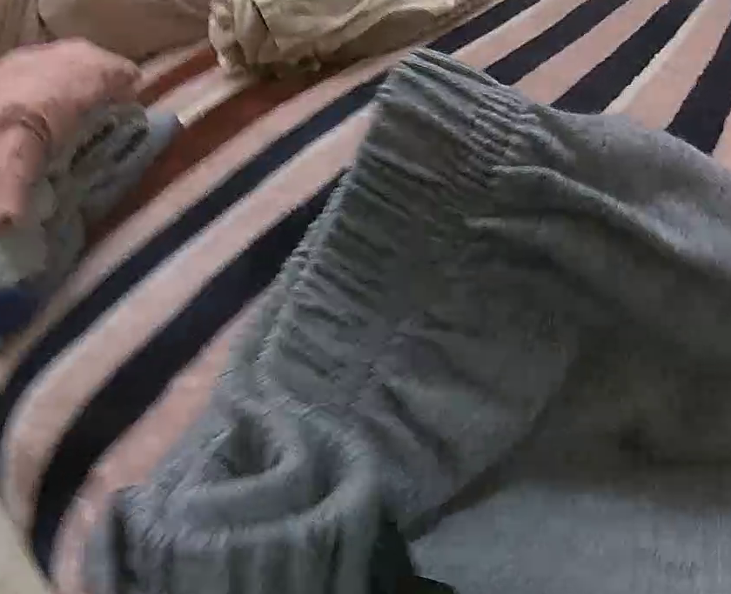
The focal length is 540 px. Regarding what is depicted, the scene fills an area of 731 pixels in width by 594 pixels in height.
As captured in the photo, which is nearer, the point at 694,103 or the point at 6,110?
the point at 6,110

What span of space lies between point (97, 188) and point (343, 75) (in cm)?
20.3

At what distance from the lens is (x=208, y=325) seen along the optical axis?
9.40 inches

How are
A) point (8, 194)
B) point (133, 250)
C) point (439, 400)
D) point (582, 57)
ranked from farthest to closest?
point (582, 57) > point (133, 250) > point (8, 194) > point (439, 400)

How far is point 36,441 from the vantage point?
0.721 ft

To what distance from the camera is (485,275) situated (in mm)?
143

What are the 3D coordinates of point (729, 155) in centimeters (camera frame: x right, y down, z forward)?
(21.3, -9.4, 25.5)

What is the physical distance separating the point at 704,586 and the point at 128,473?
8.33 inches

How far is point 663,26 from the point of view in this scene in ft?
1.30

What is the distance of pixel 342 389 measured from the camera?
0.14 m

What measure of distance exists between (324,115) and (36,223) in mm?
198

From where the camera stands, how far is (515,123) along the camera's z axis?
139 mm

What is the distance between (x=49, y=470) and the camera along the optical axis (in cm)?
20.9

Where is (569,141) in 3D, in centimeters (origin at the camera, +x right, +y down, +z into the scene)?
(5.7, -4.5, 14.0)

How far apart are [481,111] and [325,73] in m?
0.30

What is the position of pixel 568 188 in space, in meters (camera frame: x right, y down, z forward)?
(0.054, -0.031, 0.135)

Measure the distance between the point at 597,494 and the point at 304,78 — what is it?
1.229 feet

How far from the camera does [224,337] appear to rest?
0.23 metres

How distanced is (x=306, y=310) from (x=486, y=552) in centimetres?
8.3

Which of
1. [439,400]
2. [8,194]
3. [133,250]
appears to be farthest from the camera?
[133,250]

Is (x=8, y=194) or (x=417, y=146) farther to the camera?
(x=8, y=194)

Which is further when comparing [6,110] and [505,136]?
[6,110]

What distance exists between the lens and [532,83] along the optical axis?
33.9 cm
